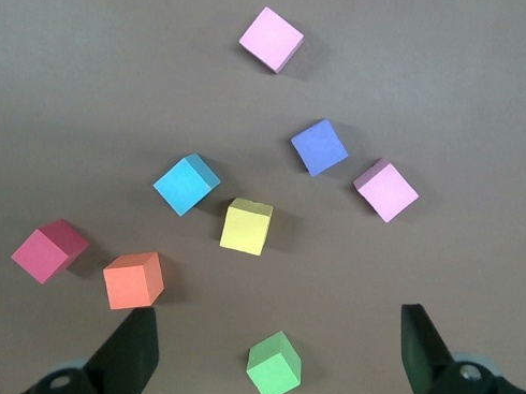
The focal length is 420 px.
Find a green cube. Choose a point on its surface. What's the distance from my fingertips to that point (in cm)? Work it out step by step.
Where the fingertips would meet: pixel (280, 310), depth ≈ 16.4 cm
Green cube: pixel (274, 366), depth ≈ 61.3 cm
Ahead = object depth - fingertip depth = 61.3 - 16.4 = 44.9 cm
Right of the fingertips ≈ -3.8 cm
Down from the fingertips ≈ 24.7 cm
Straight-line distance = √(ahead² + right² + down²) = √(44.9² + (-3.8)² + 24.7²) = 51.4 cm
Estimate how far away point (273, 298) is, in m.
0.657
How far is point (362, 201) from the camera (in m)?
0.636
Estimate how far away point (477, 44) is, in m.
0.603
